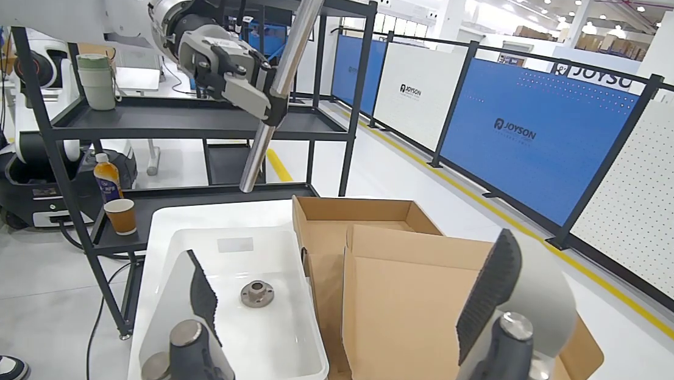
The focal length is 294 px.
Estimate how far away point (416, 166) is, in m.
2.833
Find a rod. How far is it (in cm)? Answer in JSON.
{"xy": [281, 79], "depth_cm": 26.8}
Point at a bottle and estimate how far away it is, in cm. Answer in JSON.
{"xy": [104, 175], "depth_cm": 100.4}
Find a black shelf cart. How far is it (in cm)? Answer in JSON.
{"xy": [188, 121], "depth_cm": 85.5}
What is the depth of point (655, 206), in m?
1.512
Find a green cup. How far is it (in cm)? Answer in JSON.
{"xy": [96, 79], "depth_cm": 81.6}
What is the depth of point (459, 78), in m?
2.590
